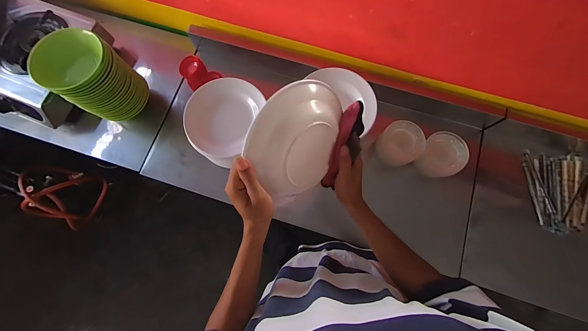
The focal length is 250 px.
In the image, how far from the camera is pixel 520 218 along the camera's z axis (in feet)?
2.551

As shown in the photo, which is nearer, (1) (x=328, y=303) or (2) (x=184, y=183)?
(1) (x=328, y=303)

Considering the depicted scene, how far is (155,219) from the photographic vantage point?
1.519 m

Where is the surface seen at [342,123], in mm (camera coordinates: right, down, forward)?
(86, -75, 437)

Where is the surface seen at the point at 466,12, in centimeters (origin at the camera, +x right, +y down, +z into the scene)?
(35.6, -31.6, 51.2)

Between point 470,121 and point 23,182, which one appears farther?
point 23,182

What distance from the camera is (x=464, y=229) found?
74.1 cm

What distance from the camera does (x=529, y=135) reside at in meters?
0.770

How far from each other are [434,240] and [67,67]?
110.1 cm

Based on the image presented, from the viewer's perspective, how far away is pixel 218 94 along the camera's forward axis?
2.252 feet

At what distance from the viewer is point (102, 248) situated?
1428 mm

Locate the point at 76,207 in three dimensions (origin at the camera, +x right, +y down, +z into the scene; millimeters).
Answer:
(-1133, 217, 1288)

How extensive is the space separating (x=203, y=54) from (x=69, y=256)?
1.355 m

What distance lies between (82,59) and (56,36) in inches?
2.56

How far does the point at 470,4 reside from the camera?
49.5 cm

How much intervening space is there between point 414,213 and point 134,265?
1620 millimetres

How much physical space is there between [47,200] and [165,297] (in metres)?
0.878

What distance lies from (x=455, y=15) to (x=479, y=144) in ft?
1.515

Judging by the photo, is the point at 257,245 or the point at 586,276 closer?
the point at 257,245

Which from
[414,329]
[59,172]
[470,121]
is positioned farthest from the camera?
[59,172]

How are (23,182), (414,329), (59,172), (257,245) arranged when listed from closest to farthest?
1. (414,329)
2. (257,245)
3. (23,182)
4. (59,172)

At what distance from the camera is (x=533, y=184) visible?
2.516 ft

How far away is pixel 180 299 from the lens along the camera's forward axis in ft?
5.080
